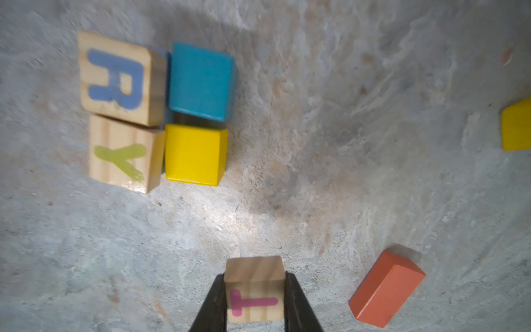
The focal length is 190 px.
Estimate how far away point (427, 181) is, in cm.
14.0
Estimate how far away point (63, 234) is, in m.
0.153
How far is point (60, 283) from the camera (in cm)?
16.9
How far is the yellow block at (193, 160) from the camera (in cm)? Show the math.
Physical span ≈ 2.9 cm
Endpoints: (191, 183), (197, 127)
Apparent span = √((197 − 191)² + (183 − 127)²) = 56 px
Distance from the camera = focal length × physical span ÷ apparent span = 190 × 2.9 ÷ 56 = 9.8 cm
